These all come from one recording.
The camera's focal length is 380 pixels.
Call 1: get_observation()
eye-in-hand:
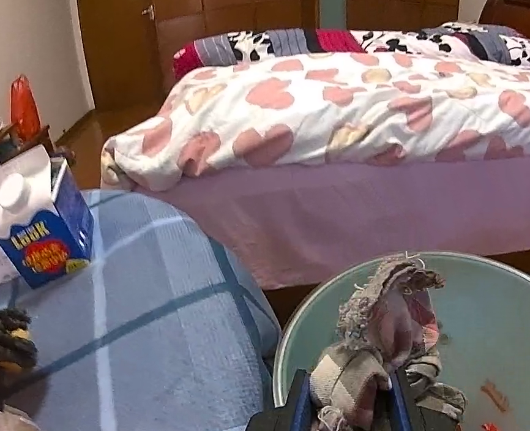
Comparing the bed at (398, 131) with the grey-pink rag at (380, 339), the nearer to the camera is the grey-pink rag.
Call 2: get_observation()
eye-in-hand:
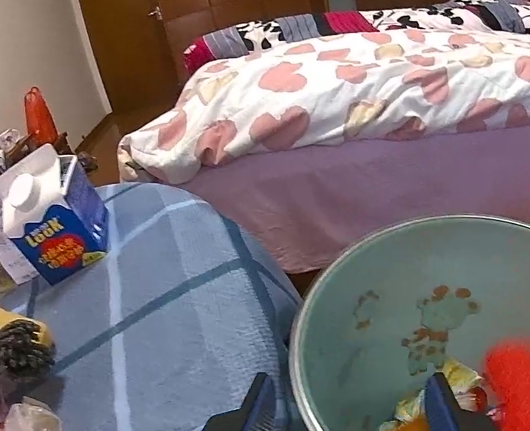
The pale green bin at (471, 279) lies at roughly 27.1 centimetres from the camera.
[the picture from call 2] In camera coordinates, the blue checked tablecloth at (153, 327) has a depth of 22.3 centimetres.
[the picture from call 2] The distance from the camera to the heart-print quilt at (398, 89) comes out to 69.3 centimetres.
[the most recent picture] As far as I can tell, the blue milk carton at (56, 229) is 29.5 centimetres from the camera.
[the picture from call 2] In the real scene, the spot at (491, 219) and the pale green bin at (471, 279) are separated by 6.0 centimetres, point to point.
